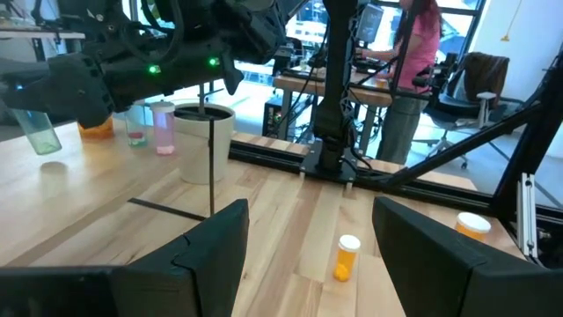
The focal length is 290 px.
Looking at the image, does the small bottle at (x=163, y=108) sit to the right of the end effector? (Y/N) N.
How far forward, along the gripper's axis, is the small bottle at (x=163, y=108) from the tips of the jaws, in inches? 9.2
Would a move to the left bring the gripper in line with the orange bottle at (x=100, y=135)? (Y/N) Y.
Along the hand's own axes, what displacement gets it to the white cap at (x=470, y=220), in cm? right: 28.0, down: 18.3, forward: 28.9
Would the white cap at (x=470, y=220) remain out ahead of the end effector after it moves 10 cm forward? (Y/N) Y.
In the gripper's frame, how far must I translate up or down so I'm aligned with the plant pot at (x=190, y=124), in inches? down: 2.2
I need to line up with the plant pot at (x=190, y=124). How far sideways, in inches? left: 7.0
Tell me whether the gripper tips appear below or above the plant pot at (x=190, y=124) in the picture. Below.
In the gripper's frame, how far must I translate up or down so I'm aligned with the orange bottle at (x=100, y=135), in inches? down: 1.5
